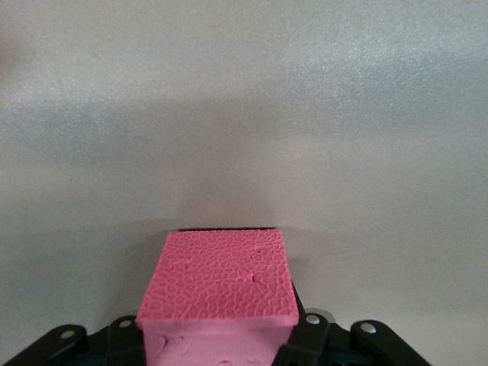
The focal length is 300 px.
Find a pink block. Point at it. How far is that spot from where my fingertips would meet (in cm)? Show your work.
Where the fingertips would meet: pixel (226, 291), depth ≈ 16.4 cm
Pink block: pixel (219, 305), depth ≈ 10.4 cm
Forward = object depth − fingertip depth = 10.4 − 16.4 = -6.0 cm
Right of the fingertips ≈ 0.1 cm
Down from the fingertips ≈ -1.7 cm
Distance = √(forward² + right² + down²) = √((-6.0)² + 0.1² + (-1.7)²) = 6.2 cm
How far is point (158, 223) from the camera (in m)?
0.160
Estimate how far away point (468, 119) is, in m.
0.145
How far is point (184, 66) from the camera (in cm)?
13.8
